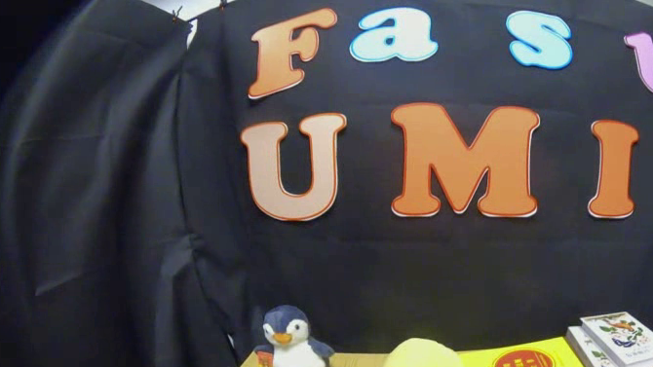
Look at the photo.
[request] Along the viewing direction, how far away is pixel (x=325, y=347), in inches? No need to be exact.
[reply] 24 inches
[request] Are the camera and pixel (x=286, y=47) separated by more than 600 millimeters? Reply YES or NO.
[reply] YES
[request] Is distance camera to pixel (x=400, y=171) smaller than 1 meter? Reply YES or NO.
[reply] YES
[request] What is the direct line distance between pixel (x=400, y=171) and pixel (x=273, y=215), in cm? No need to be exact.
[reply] 38 centimeters
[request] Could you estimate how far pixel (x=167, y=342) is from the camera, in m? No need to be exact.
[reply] 0.84 meters
